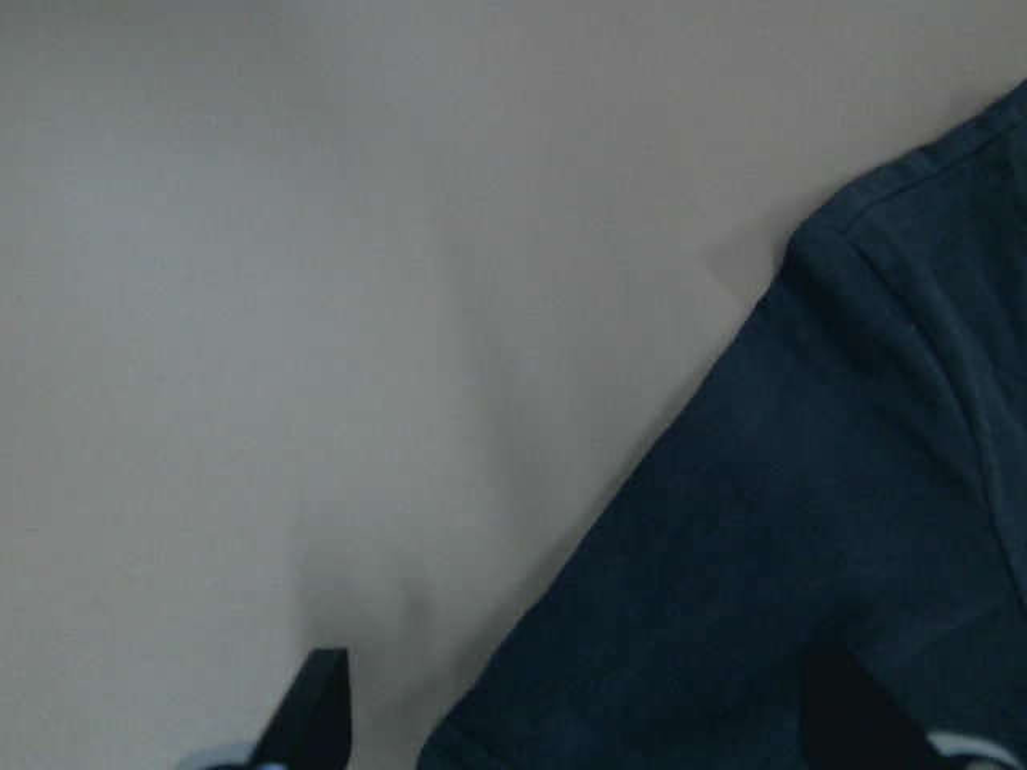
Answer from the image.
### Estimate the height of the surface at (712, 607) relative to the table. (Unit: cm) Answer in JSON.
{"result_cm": 0.0}

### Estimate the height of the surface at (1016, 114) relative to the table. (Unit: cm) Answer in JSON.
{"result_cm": 2.8}

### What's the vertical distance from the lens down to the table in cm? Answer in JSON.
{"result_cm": 21.8}

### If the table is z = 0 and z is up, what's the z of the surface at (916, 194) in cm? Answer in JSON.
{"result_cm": 1.5}

